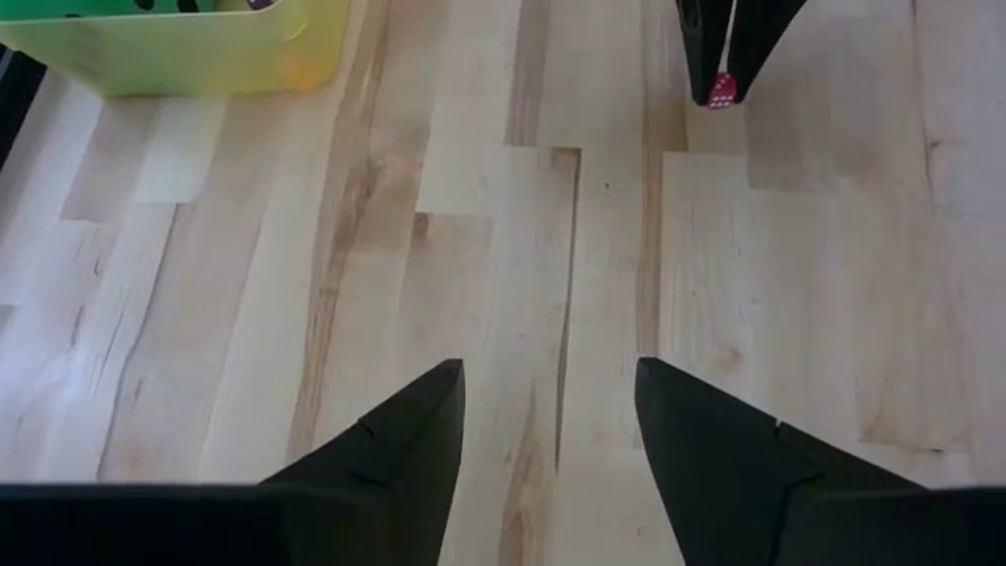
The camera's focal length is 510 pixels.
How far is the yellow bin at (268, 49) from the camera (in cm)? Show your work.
Real size ≈ 16.9 cm
Edges: (34, 57), (340, 43)
Size in pixels = √((340 - 34)² + (57 - 43)²) = 306 px
Distance = focal length × real size / size in pixels = 510 × 16.9 / 306 = 28.2 cm
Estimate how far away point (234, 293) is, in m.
0.274
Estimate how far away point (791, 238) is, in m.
0.252
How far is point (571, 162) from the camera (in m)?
0.277
